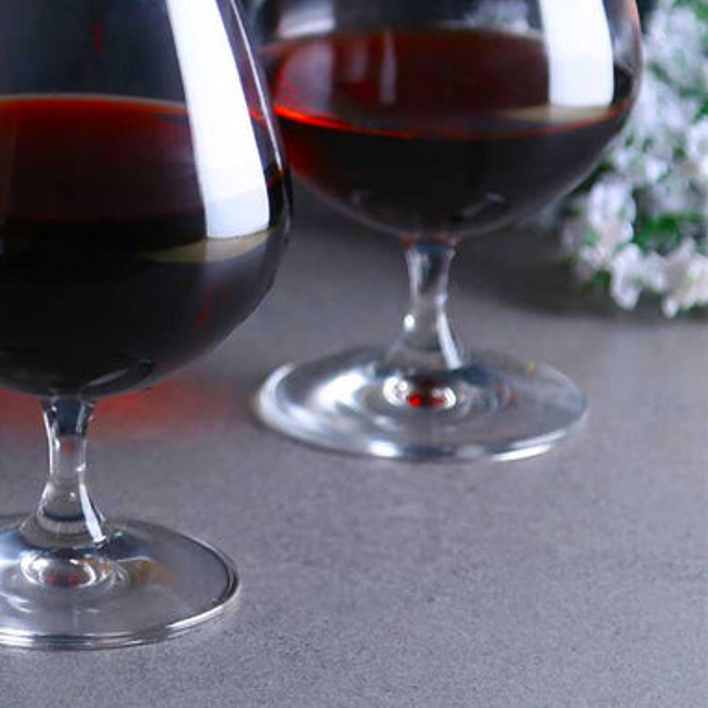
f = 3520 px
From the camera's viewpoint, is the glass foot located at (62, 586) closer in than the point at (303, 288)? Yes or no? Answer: yes
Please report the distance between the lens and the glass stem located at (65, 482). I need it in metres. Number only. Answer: 0.758
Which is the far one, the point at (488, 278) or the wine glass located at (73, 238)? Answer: point at (488, 278)
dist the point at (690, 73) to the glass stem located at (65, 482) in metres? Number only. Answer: 0.290
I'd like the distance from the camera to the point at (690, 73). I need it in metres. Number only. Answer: 0.976
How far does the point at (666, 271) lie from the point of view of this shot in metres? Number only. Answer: 0.927
